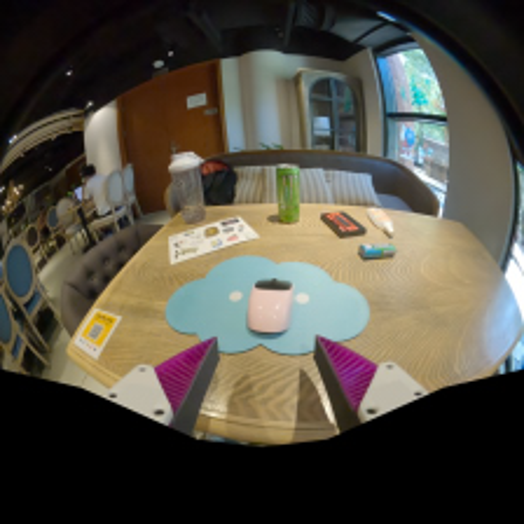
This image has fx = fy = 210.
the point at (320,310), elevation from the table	0.0 inches.
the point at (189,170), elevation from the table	6.2 inches.
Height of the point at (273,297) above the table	1.3 inches.
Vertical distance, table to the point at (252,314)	1.1 inches.
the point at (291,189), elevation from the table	3.6 inches.
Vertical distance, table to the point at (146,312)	0.0 inches.
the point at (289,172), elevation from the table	5.2 inches.
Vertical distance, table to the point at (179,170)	6.5 inches.
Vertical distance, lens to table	9.1 inches.
